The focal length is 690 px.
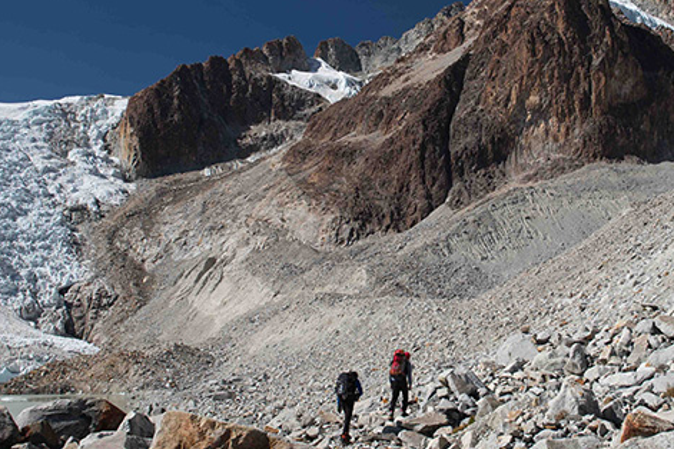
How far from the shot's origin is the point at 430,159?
54693 mm

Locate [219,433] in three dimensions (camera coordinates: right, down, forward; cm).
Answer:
(-112, 206, 735)

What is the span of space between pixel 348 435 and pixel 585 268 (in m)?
12.6

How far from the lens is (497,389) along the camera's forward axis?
11.2 metres

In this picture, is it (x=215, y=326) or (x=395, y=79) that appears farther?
(x=395, y=79)

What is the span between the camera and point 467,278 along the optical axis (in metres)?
38.9

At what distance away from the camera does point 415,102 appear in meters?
59.8

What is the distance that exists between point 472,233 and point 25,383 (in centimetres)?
2534

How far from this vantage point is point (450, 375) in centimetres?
1234

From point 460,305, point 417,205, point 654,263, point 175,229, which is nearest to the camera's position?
point 654,263

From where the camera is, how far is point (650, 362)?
8905 mm

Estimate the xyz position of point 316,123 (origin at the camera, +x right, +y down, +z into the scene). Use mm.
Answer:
(-1786, -10039, 69094)

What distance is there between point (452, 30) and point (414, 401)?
2543 inches

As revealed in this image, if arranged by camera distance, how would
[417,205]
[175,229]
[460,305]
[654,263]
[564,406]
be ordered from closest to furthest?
[564,406], [654,263], [460,305], [417,205], [175,229]

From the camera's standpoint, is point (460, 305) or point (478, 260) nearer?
point (460, 305)

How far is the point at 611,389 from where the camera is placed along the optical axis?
8.68 metres

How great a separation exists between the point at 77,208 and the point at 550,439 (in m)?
70.8

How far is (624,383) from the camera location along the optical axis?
338 inches

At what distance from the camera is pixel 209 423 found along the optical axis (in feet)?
24.6

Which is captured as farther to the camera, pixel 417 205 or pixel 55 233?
pixel 55 233

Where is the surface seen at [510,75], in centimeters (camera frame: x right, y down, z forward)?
(1454, -1255, 5615)

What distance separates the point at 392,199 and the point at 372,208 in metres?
1.76

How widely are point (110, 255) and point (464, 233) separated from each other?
33568 mm
